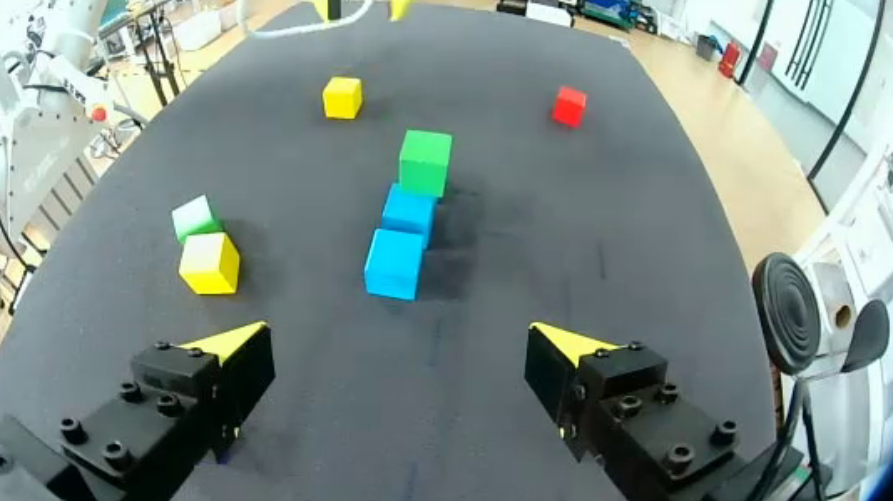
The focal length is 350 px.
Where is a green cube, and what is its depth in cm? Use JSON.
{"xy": [425, 149], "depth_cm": 21.9}
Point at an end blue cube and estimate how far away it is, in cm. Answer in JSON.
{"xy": [395, 254], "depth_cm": 20.1}
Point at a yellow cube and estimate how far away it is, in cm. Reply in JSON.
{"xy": [209, 266], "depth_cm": 18.8}
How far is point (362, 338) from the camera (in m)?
0.196
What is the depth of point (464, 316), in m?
0.207
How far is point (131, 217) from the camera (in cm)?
24.7
